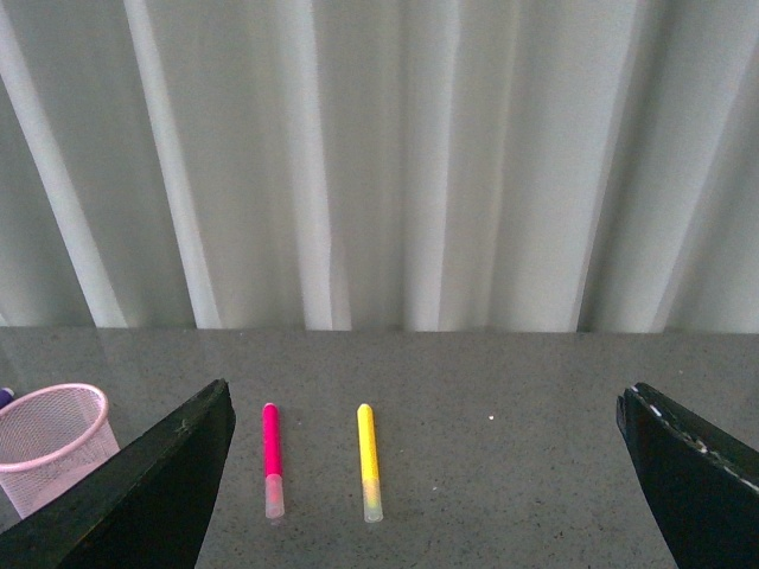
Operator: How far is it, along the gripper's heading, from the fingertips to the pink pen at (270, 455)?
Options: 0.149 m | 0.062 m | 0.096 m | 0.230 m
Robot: 0.230 m
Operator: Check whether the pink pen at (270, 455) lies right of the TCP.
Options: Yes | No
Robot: No
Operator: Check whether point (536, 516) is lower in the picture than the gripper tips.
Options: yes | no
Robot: yes
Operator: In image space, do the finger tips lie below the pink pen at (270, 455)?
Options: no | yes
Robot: no
